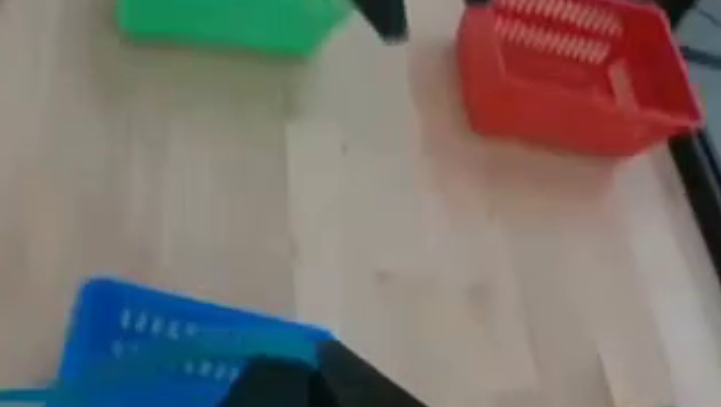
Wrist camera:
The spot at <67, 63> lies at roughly 406 mm from the camera.
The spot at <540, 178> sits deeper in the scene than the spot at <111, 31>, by 88 mm.
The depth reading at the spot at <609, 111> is 500 mm.
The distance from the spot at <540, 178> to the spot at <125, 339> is 319 mm.
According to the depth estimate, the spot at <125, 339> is 295 mm from the camera.
